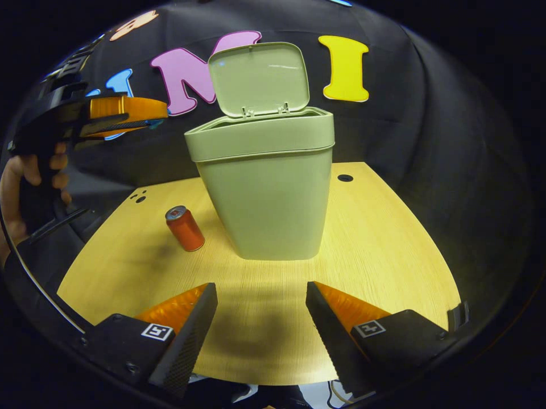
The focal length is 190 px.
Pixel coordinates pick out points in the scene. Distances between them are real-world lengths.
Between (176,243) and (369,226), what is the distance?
48.1cm

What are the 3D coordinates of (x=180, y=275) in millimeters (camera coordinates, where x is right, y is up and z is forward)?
(-198, -174, 333)

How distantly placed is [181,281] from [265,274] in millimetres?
180

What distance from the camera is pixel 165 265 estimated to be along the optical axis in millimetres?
359

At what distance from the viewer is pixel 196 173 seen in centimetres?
70.2

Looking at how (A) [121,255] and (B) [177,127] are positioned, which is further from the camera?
(B) [177,127]

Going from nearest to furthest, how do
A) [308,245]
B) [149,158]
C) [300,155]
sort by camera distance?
[300,155]
[308,245]
[149,158]

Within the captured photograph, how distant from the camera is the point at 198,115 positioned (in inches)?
19.20

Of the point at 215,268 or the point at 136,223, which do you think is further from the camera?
the point at 136,223

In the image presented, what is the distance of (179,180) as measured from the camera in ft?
2.401

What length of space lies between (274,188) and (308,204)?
5.5 cm

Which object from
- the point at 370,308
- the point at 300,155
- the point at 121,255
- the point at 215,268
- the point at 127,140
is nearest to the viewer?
the point at 370,308

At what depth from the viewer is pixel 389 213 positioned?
40.8 centimetres

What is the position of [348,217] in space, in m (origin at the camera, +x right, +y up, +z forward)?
(0.185, -0.034, 0.421)

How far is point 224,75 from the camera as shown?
0.276 meters

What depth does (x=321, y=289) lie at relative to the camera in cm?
12.6

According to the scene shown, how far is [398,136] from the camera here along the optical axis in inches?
20.65

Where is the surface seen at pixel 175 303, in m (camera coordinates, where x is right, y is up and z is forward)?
(-0.065, -0.077, 0.095)

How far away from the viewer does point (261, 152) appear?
0.205m

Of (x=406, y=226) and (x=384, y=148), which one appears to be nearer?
(x=406, y=226)

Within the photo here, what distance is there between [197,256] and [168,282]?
0.099m

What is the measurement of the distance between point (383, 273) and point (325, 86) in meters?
0.564

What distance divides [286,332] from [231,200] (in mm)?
248
